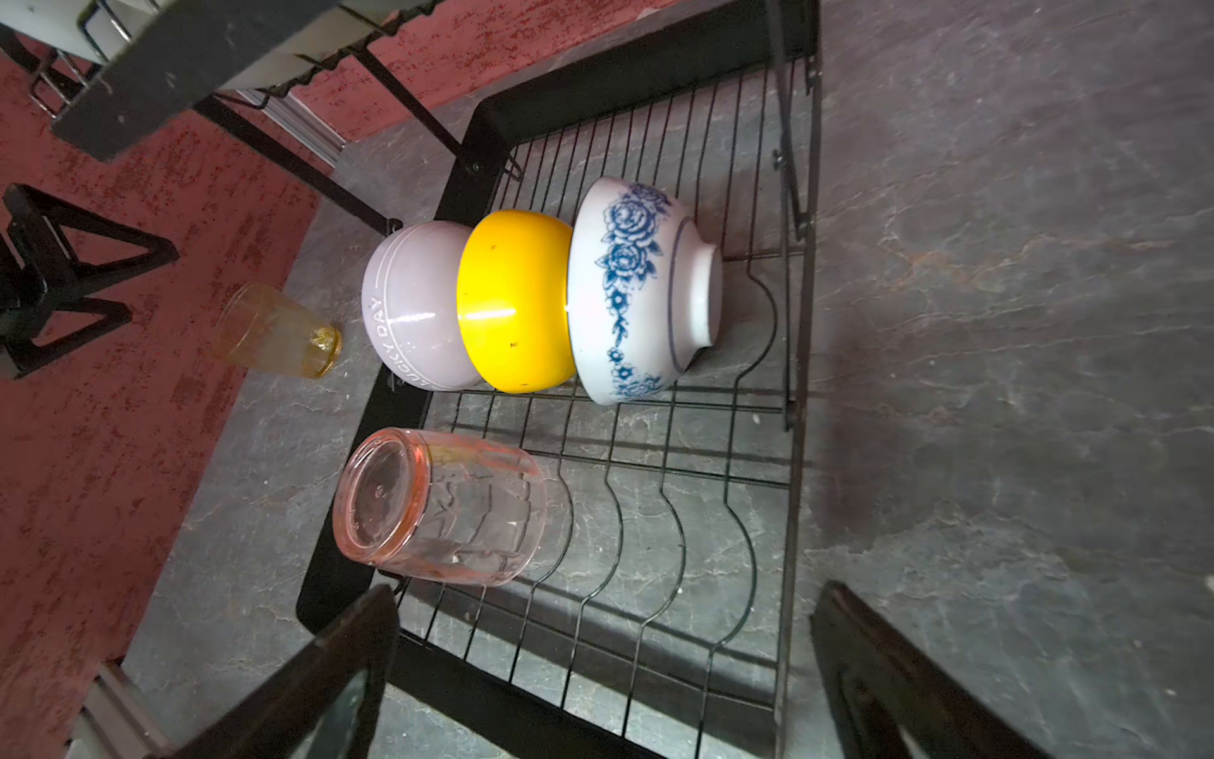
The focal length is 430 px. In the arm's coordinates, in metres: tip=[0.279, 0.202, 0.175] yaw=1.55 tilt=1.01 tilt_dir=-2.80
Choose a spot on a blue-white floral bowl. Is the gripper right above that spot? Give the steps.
Blue-white floral bowl: at (642, 264)
Spot straight below the gripper: (747, 596)
Gap right in the picture: about -0.004 m
Gap up in the picture: about 0.124 m
Picture right, in the arm's axes = (cos(yaw), sin(yaw)) = (cos(1.55), sin(1.55)) = (0.021, 1.000)
Picture up, in the arm's axes = (-sin(yaw), cos(yaw)) = (-1.000, 0.021)
Move = gap right * picture right + gap up * picture up = -0.004 * (0.021, 1.000) + 0.124 * (-1.000, 0.021) = (-0.124, -0.001) m
Goal = tip + move = (0.279, 0.202) + (-0.124, -0.001) = (0.155, 0.201) m
Distance to move = sqrt((-0.124)^2 + (-0.001)^2) = 0.124 m
Lined up (within 0.02 m)? 0.124 >= 0.02, so no
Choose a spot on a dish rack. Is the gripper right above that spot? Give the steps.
Dish rack: at (626, 652)
Spot straight below the gripper: (747, 596)
Gap right in the picture: about -0.070 m
Gap up in the picture: about -0.027 m
Picture right, in the arm's axes = (cos(yaw), sin(yaw)) = (cos(1.55), sin(1.55)) = (0.021, 1.000)
Picture up, in the arm's axes = (-sin(yaw), cos(yaw)) = (-1.000, 0.021)
Move = gap right * picture right + gap up * picture up = -0.070 * (0.021, 1.000) + (-0.027) * (-1.000, 0.021) = (0.026, -0.071) m
Goal = tip + move = (0.279, 0.202) + (0.026, -0.071) = (0.305, 0.131) m
Distance to move = sqrt(0.026^2 + (-0.071)^2) = 0.076 m
Lined up (within 0.02 m)? 0.076 >= 0.02, so no
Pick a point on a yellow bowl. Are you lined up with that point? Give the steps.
Yellow bowl: at (516, 251)
Spot straight below the gripper: (747, 596)
Gap right in the picture: about -0.074 m
Gap up in the picture: about 0.157 m
Picture right, in the arm's axes = (cos(yaw), sin(yaw)) = (cos(1.55), sin(1.55)) = (0.021, 1.000)
Picture up, in the arm's axes = (-sin(yaw), cos(yaw)) = (-1.000, 0.021)
Move = gap right * picture right + gap up * picture up = -0.074 * (0.021, 1.000) + 0.157 * (-1.000, 0.021) = (-0.159, -0.071) m
Goal = tip + move = (0.279, 0.202) + (-0.159, -0.071) = (0.120, 0.131) m
Distance to move = sqrt((-0.159)^2 + (-0.071)^2) = 0.174 m
Lined up (within 0.02 m)? 0.174 >= 0.02, so no
